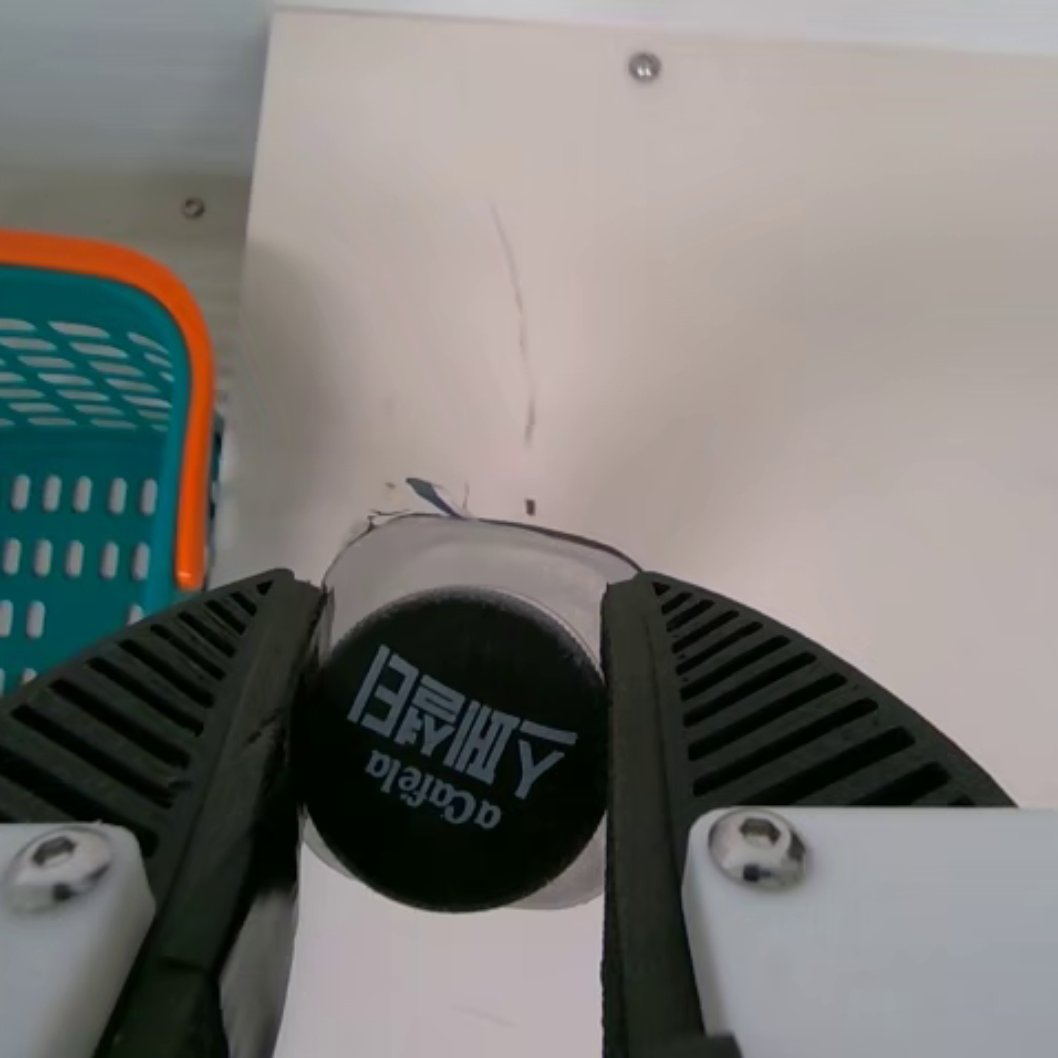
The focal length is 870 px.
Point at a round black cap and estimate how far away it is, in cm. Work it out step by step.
Location: (450, 729)
Edges: (450, 589), (450, 908)
Size in the image = 908 - 589 = 319 px
Real size ≈ 3.8 cm
Distance from the camera = focal length * real size / size in the image = 870 * 3.8 / 319 = 10.4 cm
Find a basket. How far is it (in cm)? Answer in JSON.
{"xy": [14, 381], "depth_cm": 42.5}
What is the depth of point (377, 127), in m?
0.378
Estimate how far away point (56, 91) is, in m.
0.449
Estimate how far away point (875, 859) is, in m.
0.067
